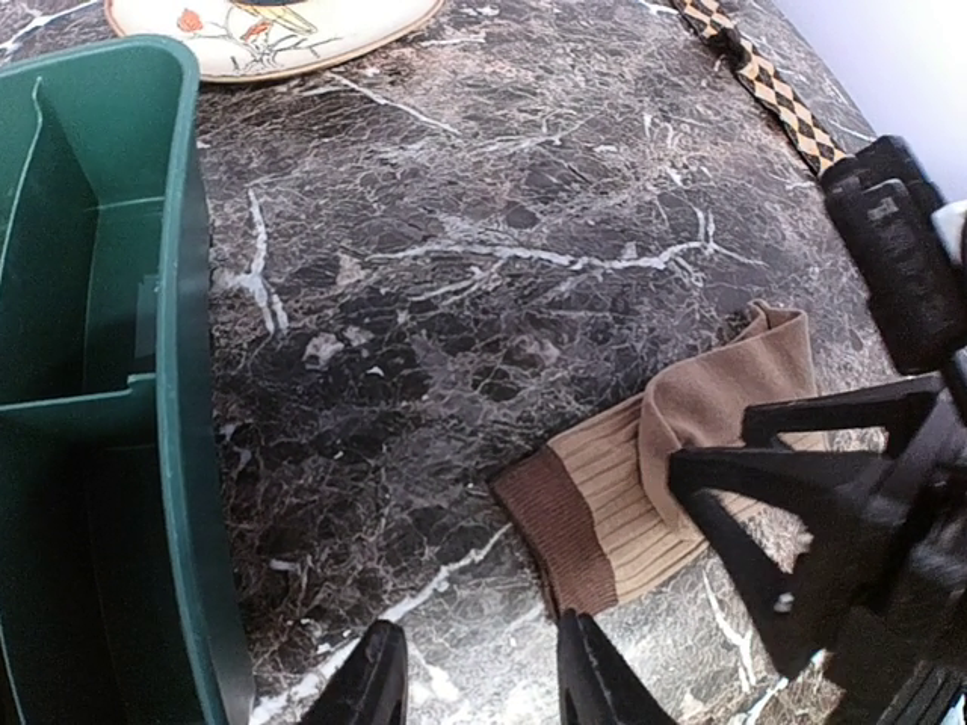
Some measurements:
sideways and vertical correction to aim the gripper at the green tray at [123, 626], in metres? Number only. Use signs: + is right and up. -> -0.127, -0.059
Along the line the hand is pointing, how far ahead of the fingertips does the green tray at [123, 626] lie, in metres? Number only. -> 0.029
